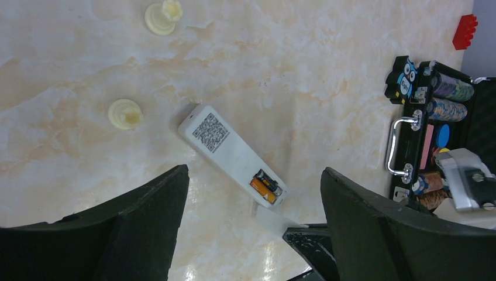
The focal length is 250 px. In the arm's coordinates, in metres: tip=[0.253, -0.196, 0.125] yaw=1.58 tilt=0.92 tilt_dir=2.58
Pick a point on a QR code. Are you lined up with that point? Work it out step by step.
QR code: pixel (210, 132)
Spot straight below the gripper: (185, 147)
Error right in the picture ≈ 0.016 m
Error up in the picture ≈ 0.016 m
Picture right, in the arm's axes = (cos(yaw), sin(yaw)) = (cos(1.58), sin(1.58)) = (-0.009, 1.000)
Picture up, in the arm's axes = (-sin(yaw), cos(yaw)) = (-1.000, -0.009)
Move = error right * picture right + error up * picture up = 0.016 * (-0.009, 1.000) + 0.016 * (-1.000, -0.009) = (-0.016, 0.016) m
New position = tip + move = (0.253, -0.196) + (-0.016, 0.016) = (0.237, -0.180) m
Distance to move = sqrt((-0.016)^2 + 0.016^2) = 0.023 m
Lined up (within 0.02 m)? 0.023 >= 0.02, so no
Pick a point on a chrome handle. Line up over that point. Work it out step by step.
Chrome handle: pixel (414, 120)
Spot straight below the gripper: (185, 147)
Error right in the picture ≈ 0.391 m
Error up in the picture ≈ 0.016 m
Picture right, in the arm's axes = (cos(yaw), sin(yaw)) = (cos(1.58), sin(1.58)) = (-0.009, 1.000)
Picture up, in the arm's axes = (-sin(yaw), cos(yaw)) = (-1.000, -0.009)
Move = error right * picture right + error up * picture up = 0.391 * (-0.009, 1.000) + 0.016 * (-1.000, -0.009) = (-0.020, 0.391) m
New position = tip + move = (0.253, -0.196) + (-0.020, 0.391) = (0.233, 0.195) m
Distance to move = sqrt((-0.020)^2 + 0.391^2) = 0.392 m
Lined up before moving (within 0.02 m)? 0.392 >= 0.02, so no
